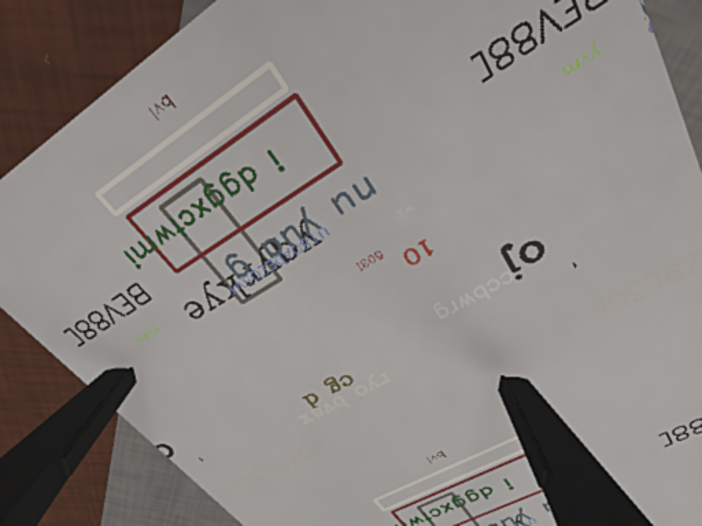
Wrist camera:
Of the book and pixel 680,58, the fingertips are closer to the book.
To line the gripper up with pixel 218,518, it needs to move 4.2 cm left.
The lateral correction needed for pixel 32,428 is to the left.
